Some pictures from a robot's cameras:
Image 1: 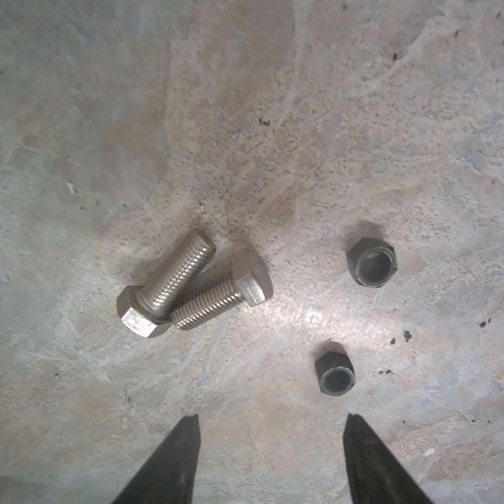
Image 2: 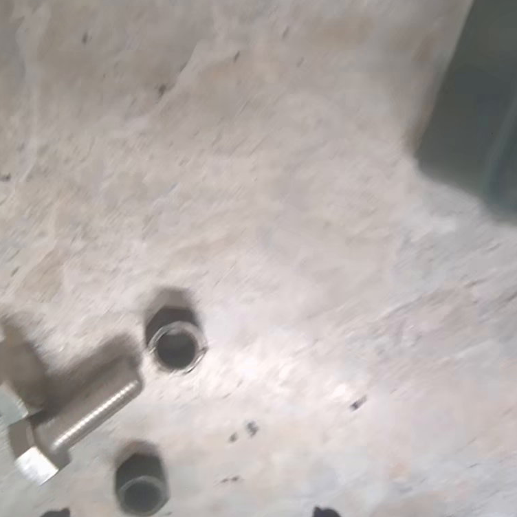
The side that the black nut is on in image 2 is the left.
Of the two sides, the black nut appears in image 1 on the right.
